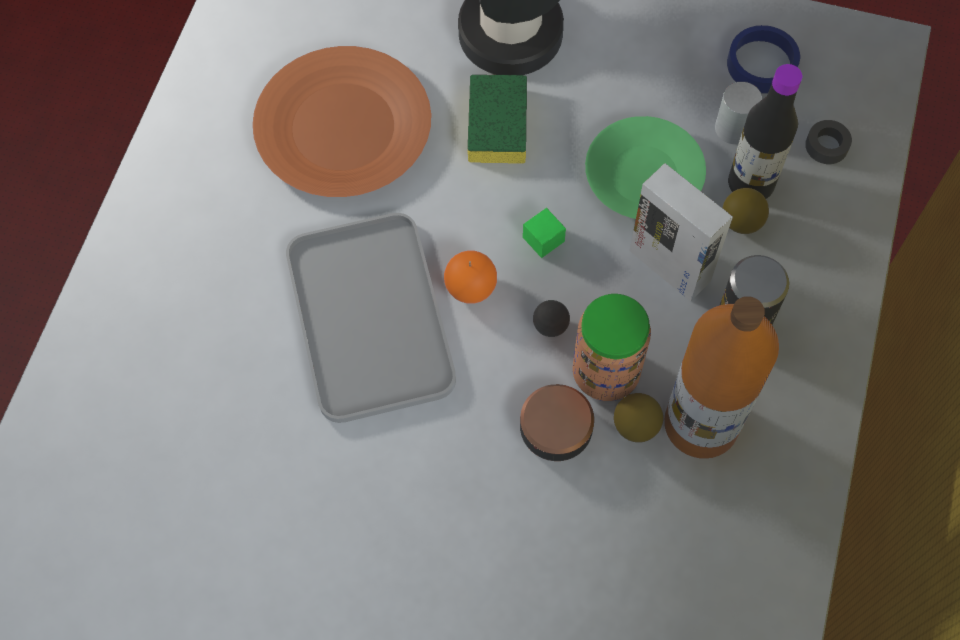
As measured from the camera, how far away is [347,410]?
60.32 inches

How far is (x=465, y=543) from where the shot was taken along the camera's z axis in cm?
146.7

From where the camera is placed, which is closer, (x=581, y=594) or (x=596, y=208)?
(x=581, y=594)

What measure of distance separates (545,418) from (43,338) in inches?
24.25

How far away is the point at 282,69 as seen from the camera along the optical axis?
171.3 centimetres

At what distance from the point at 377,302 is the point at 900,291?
101.8 cm

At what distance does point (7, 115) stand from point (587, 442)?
182.0 cm

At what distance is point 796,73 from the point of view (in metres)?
1.448

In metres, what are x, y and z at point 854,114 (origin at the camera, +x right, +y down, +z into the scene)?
(0.487, -0.267, 1.698)

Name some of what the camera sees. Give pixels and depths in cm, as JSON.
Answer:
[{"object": "bottle", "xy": [767, 135], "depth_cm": 151.4}, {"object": "tray", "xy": [369, 318], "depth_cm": 158.1}]

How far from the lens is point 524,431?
1488 mm

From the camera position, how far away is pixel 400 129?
1.688 m

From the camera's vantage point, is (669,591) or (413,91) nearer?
(669,591)

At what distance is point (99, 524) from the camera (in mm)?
1481

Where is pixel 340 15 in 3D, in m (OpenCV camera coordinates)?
(-0.190, -0.414, 1.773)

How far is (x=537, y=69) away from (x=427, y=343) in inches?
16.42

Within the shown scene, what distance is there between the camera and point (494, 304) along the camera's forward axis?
1590 mm
